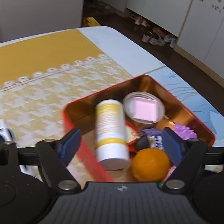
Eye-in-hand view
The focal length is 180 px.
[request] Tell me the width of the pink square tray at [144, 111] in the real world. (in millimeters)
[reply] 43mm
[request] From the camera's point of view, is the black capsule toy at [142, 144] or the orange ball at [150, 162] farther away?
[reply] the black capsule toy
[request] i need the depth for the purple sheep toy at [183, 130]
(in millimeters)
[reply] 273mm
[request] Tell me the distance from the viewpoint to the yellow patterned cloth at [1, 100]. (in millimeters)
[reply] 305mm
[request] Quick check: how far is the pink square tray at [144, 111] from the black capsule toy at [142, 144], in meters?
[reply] 0.067m
